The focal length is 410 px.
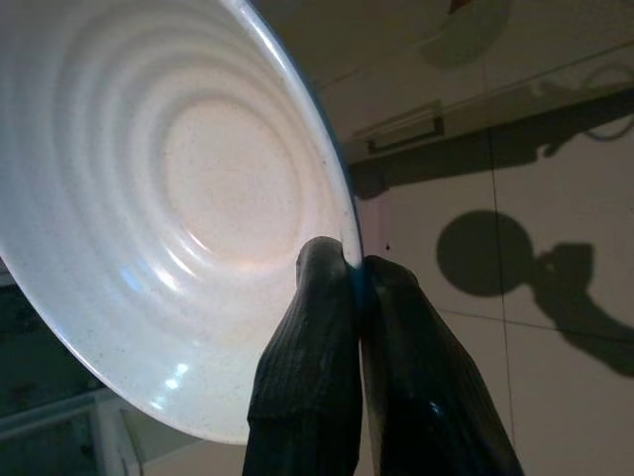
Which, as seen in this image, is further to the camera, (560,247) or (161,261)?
(560,247)

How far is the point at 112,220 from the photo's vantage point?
170mm

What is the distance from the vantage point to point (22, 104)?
0.14 metres

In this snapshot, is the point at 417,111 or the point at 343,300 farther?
the point at 417,111

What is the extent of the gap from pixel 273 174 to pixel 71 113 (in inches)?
3.14

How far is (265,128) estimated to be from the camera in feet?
0.42

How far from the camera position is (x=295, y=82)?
70 mm

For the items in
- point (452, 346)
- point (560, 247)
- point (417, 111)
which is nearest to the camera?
point (452, 346)

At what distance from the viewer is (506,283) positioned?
93.0 cm

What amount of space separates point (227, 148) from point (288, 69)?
78 mm

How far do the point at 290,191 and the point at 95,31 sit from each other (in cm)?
7.6

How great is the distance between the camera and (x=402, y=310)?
7.1 centimetres

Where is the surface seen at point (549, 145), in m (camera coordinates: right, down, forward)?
(0.464, -0.192, 0.817)

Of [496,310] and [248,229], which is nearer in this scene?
[248,229]

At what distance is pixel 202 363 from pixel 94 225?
7.4 cm

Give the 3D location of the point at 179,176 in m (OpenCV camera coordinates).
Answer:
(-0.057, -0.025, 0.159)

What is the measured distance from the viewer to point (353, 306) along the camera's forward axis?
0.243ft

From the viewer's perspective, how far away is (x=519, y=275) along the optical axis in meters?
0.90

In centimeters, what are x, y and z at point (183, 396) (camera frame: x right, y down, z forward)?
(-5.4, 6.1, 15.7)

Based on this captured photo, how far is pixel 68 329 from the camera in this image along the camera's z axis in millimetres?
165

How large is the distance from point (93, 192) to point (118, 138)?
0.03 meters

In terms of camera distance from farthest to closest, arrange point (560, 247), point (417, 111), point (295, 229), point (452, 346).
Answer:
1. point (560, 247)
2. point (417, 111)
3. point (295, 229)
4. point (452, 346)

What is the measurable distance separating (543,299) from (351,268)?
36.55 inches
